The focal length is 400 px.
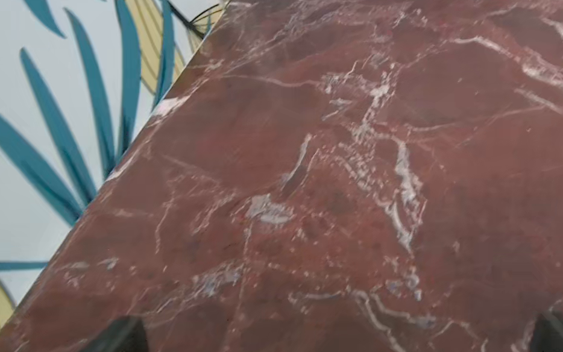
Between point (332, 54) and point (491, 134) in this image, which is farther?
point (332, 54)

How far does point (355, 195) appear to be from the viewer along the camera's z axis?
238mm

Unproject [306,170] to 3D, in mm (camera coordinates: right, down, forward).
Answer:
(17, -5, 261)

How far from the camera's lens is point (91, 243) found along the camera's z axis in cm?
29.4

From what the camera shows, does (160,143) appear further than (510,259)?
Yes

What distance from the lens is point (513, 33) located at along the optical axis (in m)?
0.26

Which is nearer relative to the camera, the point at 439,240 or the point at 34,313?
the point at 439,240

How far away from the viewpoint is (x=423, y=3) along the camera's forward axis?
0.32 meters

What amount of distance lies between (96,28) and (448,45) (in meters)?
0.31

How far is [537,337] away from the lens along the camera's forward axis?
0.308 feet

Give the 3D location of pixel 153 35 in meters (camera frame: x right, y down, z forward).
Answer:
(-0.133, -0.141, 0.434)

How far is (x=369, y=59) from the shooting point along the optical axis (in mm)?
299

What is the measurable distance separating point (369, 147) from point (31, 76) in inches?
10.55

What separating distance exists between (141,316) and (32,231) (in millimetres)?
163

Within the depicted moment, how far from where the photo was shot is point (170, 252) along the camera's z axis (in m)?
0.26

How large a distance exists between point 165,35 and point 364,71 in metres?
0.25

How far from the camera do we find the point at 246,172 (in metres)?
0.28

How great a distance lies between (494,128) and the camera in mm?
225

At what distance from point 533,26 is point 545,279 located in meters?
0.18

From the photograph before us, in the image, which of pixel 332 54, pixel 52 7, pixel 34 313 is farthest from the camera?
pixel 52 7

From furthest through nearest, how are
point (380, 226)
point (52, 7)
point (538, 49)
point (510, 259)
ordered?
point (52, 7)
point (538, 49)
point (380, 226)
point (510, 259)

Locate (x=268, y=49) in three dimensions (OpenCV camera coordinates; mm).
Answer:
(-11, -107, 355)

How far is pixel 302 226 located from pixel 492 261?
0.10 metres
